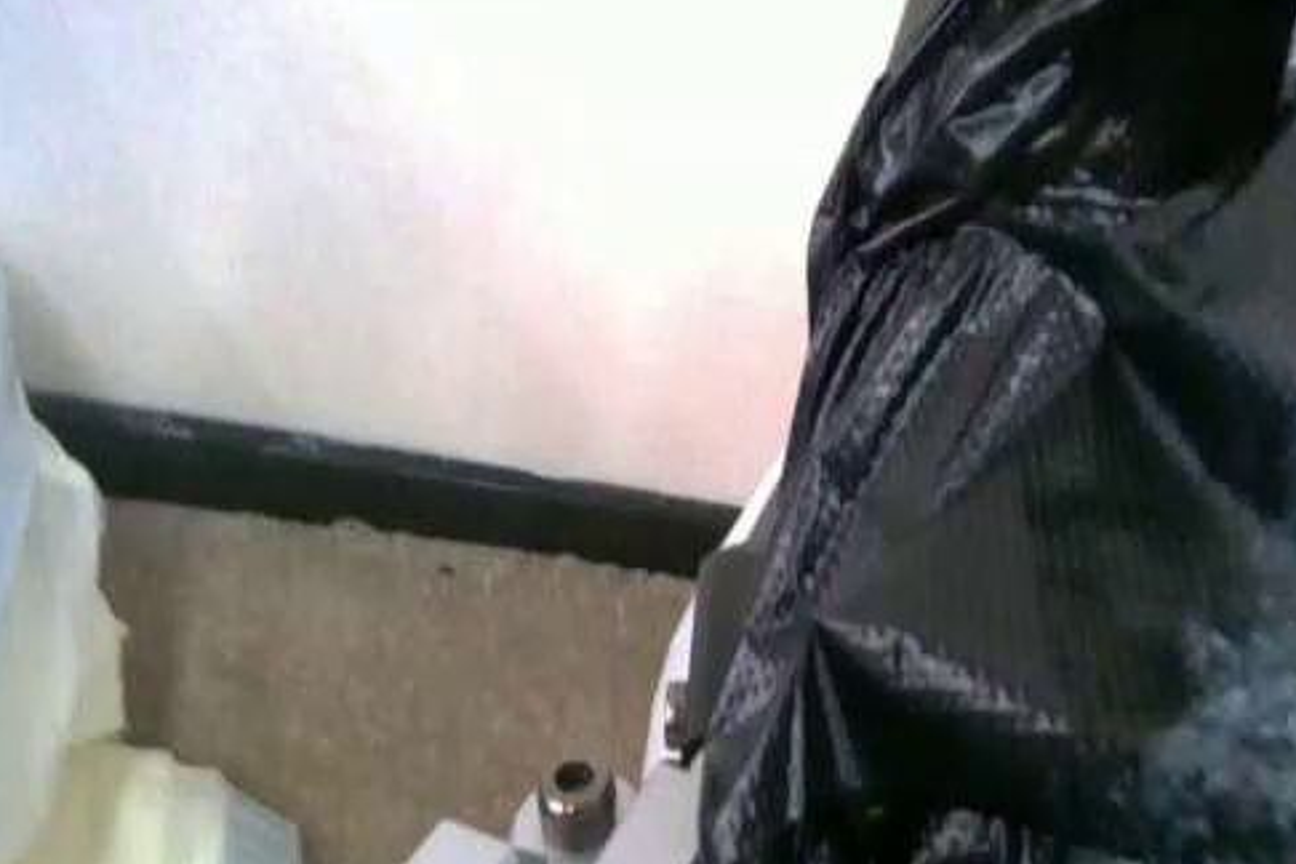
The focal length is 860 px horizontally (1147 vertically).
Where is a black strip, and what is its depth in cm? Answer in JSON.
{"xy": [142, 452], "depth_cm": 44.5}
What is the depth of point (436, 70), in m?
0.333
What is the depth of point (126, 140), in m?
0.344
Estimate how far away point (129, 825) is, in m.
0.355
